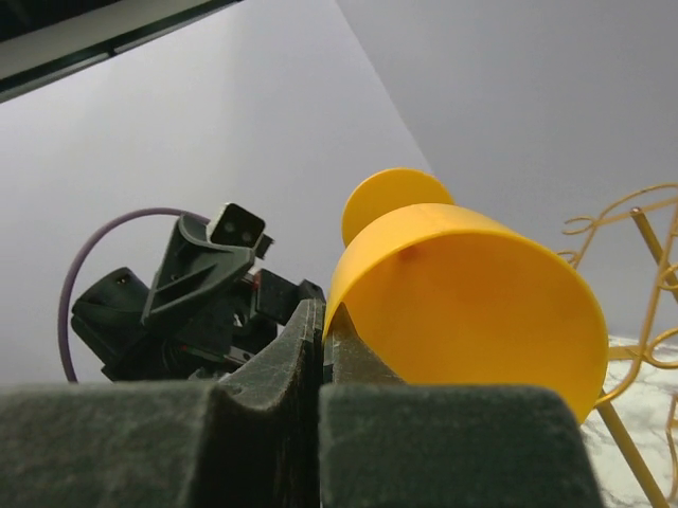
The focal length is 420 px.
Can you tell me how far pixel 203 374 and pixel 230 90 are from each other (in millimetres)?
672

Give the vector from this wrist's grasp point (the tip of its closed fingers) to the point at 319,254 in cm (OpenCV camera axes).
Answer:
(-4.1, -2.5, 71.2)

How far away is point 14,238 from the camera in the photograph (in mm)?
692

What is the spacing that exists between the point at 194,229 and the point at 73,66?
2364 mm

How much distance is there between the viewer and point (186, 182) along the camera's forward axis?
0.79 m

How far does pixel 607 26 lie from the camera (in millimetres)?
493

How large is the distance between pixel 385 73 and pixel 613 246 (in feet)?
1.87

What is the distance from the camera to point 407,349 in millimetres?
175

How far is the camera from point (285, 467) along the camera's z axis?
0.06 metres

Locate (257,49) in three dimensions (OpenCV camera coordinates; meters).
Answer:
(-0.172, -0.425, 0.843)

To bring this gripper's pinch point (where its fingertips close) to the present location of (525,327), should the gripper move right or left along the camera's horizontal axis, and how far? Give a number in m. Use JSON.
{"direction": "right", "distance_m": 0.077}

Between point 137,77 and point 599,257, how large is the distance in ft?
2.94

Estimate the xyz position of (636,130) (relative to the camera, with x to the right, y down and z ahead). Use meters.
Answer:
(0.390, -0.168, 0.544)

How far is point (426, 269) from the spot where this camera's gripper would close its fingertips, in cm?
6.4

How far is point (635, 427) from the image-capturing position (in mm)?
585

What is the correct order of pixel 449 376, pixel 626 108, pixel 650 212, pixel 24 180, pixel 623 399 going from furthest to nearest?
pixel 24 180 → pixel 623 399 → pixel 650 212 → pixel 626 108 → pixel 449 376

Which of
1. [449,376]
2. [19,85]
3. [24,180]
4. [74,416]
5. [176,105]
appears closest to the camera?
[74,416]

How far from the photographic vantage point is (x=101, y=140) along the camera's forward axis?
74.3cm

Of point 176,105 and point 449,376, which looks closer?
point 449,376

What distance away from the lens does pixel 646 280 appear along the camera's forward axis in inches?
26.02

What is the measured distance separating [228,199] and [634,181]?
0.68 meters

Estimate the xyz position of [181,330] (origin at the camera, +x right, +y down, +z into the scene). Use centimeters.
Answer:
(-10.0, 4.6, 25.7)

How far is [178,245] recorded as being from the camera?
28.8 centimetres

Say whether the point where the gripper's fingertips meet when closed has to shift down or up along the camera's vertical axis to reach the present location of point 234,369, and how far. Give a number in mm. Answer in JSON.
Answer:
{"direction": "down", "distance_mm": 58}

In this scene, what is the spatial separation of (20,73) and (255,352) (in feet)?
8.05

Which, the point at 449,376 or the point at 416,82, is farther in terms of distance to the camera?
the point at 416,82

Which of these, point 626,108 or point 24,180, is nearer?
point 626,108
